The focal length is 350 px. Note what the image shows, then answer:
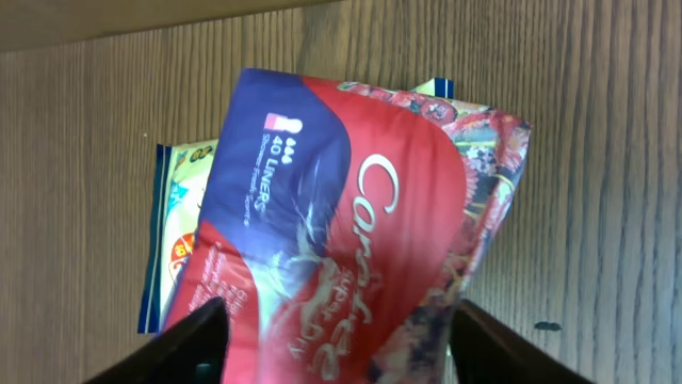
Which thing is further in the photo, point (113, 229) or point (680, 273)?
point (113, 229)

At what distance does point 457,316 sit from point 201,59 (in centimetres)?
25.9

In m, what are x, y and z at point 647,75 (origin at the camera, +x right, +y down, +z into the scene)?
(0.162, -0.060, 0.179)

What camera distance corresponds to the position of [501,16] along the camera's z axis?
0.656ft

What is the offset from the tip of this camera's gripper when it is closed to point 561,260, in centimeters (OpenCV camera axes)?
(12.5, 0.4, 9.7)

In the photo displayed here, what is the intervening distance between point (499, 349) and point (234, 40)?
0.260 metres

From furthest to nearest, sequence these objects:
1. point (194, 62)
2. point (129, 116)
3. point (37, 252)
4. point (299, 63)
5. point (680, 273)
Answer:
point (37, 252) → point (129, 116) → point (194, 62) → point (299, 63) → point (680, 273)

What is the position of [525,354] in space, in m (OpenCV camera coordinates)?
(0.035, 0.030, 0.063)

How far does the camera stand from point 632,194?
7.14 inches

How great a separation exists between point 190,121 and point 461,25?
0.205 metres

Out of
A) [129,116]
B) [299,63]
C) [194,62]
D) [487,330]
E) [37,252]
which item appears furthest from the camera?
[37,252]

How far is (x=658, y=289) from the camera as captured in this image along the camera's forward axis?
17.8 centimetres

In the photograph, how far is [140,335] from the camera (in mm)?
286

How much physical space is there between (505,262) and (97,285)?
0.327 m

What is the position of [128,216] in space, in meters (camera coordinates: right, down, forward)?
(-0.176, 0.021, 0.288)

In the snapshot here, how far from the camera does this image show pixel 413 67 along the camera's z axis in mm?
216

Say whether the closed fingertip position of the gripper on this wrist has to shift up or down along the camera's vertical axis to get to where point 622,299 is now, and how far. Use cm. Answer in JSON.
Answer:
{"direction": "down", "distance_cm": 2.3}

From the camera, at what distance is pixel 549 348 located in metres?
0.194

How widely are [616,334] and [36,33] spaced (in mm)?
482

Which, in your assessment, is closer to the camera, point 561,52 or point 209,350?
point 209,350

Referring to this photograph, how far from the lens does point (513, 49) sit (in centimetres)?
19.8

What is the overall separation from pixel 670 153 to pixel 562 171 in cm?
4.9

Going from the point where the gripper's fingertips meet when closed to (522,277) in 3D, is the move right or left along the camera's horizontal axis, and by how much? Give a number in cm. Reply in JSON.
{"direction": "right", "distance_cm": 10.7}

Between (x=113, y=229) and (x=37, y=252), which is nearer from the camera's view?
(x=113, y=229)

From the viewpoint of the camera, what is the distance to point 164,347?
6.6 centimetres

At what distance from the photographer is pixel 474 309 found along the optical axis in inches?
3.29

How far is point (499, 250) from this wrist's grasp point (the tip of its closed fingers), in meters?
0.143
